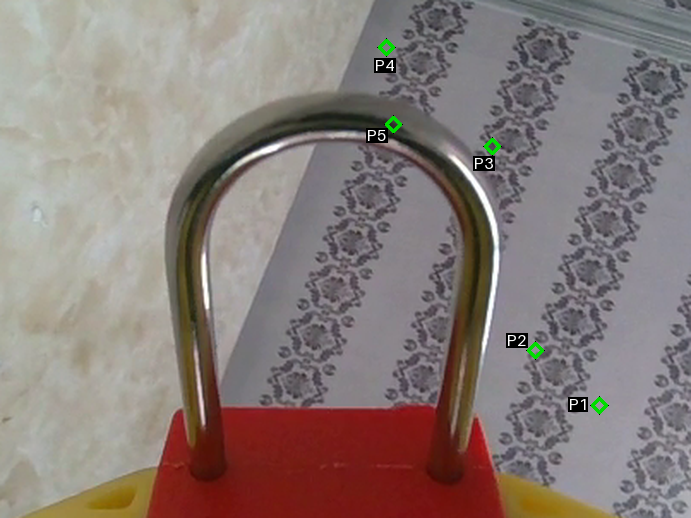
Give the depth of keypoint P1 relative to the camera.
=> Maybe 74.8 cm.
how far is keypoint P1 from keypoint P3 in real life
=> Around 31.8 cm, point to point.
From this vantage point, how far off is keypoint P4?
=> Estimated at 84.0 cm.
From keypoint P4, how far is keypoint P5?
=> My estimate is 82.0 cm.
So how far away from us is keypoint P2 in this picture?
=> Looks like 76.5 cm.
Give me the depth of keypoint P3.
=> About 81.0 cm.
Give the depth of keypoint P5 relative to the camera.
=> Looks like 6.1 cm.
